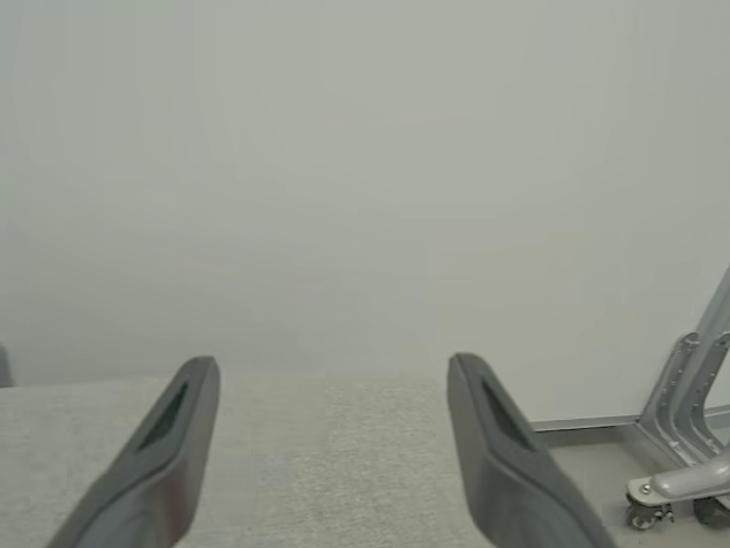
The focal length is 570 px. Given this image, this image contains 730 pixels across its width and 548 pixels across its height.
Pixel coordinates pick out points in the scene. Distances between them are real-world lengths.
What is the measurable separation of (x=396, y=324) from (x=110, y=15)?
44.4cm

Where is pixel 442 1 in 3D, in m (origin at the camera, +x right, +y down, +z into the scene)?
(0.071, -0.255, 0.564)

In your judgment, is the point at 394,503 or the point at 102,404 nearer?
the point at 394,503

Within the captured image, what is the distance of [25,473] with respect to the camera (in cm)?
26.4

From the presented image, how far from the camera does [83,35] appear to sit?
0.479 metres

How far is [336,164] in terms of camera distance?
1.967 ft

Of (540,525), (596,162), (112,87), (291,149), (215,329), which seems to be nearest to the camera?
(540,525)

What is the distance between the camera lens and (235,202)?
0.583 metres

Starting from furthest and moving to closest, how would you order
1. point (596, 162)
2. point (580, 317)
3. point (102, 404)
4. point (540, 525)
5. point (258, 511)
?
point (580, 317)
point (596, 162)
point (102, 404)
point (258, 511)
point (540, 525)

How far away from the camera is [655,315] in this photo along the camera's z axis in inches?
33.50

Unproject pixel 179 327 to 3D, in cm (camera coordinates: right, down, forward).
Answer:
(-20.8, 5.9, 62.1)

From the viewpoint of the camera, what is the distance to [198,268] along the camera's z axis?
59.9cm

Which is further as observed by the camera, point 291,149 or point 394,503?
point 291,149

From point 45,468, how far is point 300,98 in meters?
0.406

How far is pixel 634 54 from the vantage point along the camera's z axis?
2.137ft

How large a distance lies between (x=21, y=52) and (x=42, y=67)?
0.72 inches

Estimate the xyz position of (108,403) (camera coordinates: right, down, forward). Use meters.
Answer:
(-0.157, 0.079, 0.334)

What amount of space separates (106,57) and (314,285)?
0.305 metres

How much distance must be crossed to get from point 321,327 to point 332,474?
0.380m

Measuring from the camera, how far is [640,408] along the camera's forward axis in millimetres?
947

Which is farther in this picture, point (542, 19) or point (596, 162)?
point (596, 162)

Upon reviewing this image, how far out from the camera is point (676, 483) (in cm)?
82.0

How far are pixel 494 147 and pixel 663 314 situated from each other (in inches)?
16.20
